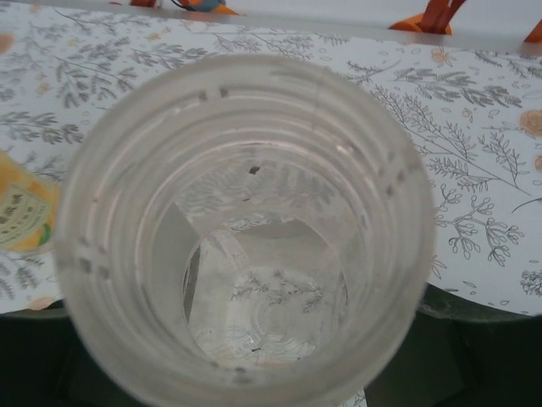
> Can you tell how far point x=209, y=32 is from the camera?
Point x=209, y=32 sits about 0.363 m away.
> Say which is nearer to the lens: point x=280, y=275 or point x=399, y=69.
Looks like point x=280, y=275.
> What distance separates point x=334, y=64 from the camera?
About 0.327 m.
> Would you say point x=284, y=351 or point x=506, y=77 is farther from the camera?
Point x=506, y=77 is the more distant one.
